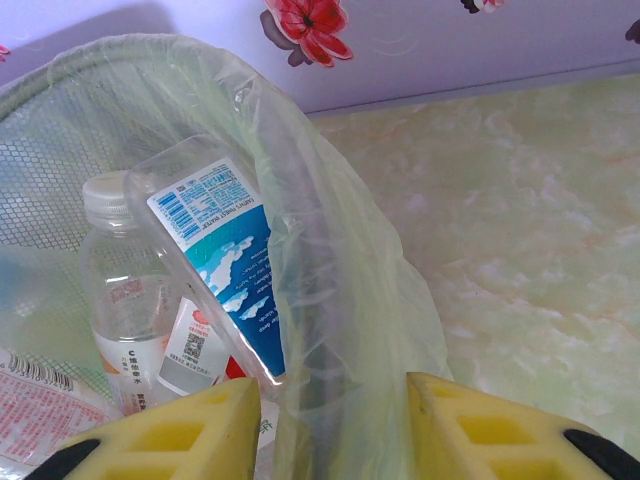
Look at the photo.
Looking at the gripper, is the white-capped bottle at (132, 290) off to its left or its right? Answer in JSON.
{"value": "left"}
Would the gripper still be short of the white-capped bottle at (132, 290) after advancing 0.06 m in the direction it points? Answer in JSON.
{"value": true}
